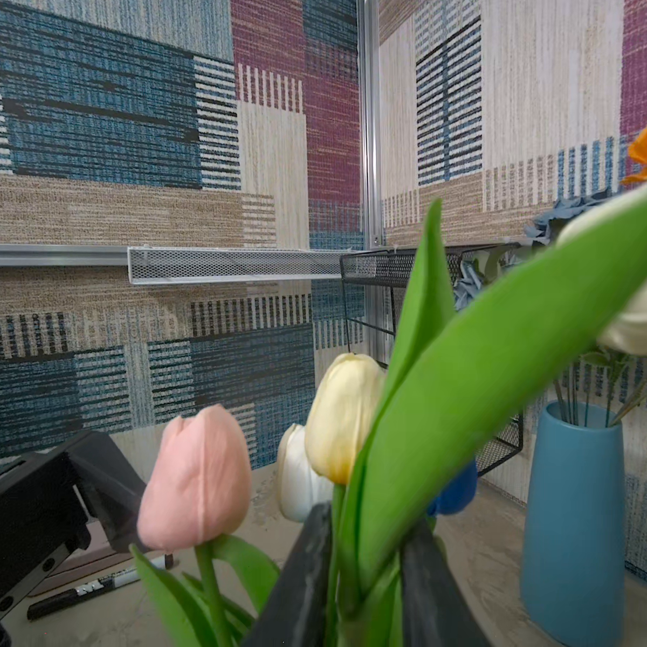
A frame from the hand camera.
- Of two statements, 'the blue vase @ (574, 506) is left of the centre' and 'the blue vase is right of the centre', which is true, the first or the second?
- the second
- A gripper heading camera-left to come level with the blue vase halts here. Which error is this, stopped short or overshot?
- overshot
